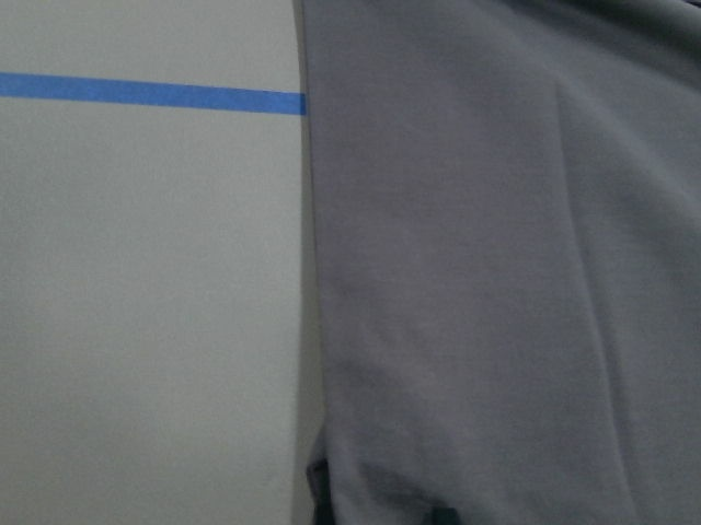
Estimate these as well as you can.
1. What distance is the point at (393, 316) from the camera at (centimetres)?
It's 17.6 centimetres away.
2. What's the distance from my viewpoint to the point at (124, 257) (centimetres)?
Approximately 16.8 centimetres.
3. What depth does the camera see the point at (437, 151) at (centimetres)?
The depth is 20.1 centimetres.
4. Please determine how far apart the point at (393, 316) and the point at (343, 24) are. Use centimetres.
They're about 12.6 centimetres apart.
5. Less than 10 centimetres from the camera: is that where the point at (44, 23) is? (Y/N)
N.
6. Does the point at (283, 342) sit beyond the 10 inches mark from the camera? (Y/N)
N.
